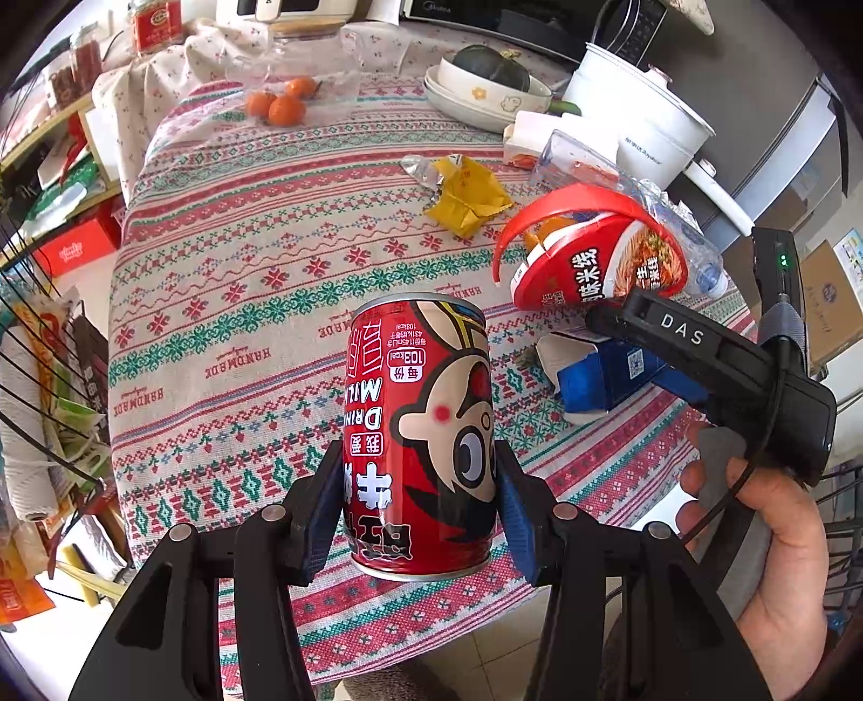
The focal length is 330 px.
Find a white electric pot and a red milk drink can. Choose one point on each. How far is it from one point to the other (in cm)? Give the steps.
White electric pot: at (661, 132), depth ≈ 26.5 cm
Red milk drink can: at (420, 512), depth ≈ 7.8 cm
Offset in the image plane ≈ 46.1 cm
Depth offset = 26.5 − 7.8 = 18.7 cm
Distance = √(offset in the image plane² + depth offset²) = √(46.1² + 18.7²) = 49.7 cm
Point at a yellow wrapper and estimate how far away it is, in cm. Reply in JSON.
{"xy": [472, 193], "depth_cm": 24.0}
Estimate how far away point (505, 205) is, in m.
0.256
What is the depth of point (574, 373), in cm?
17.4
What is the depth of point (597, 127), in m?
0.249
